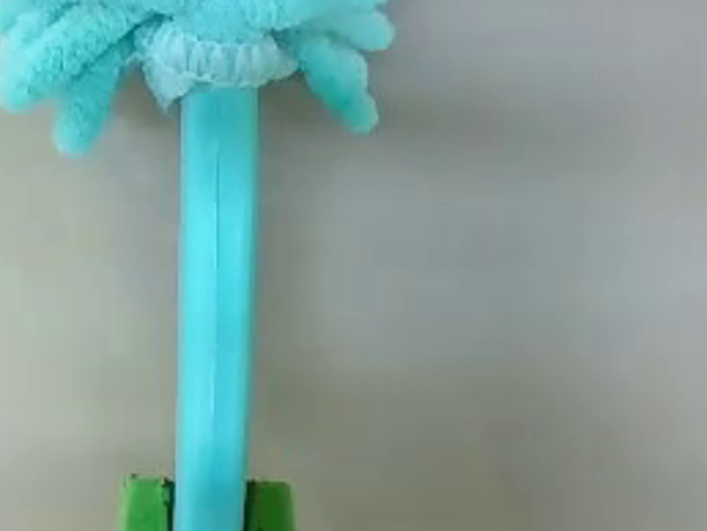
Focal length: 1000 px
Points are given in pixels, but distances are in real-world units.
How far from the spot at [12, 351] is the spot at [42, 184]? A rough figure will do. 37 mm
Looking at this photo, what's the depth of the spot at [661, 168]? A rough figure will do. 180 mm
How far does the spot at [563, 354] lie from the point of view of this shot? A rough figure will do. 186 mm
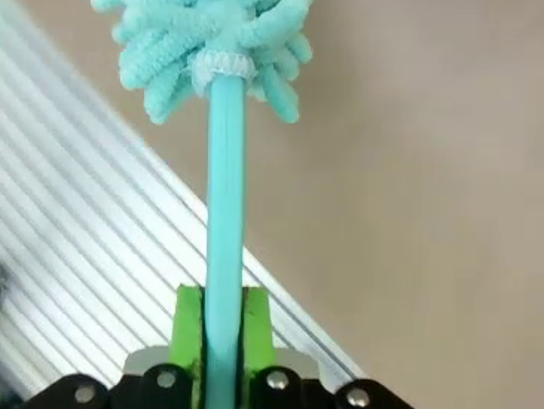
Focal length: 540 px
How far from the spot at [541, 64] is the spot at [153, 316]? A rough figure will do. 511 mm
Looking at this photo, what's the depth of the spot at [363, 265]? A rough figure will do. 443 mm
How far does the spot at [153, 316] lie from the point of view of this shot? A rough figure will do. 652 mm
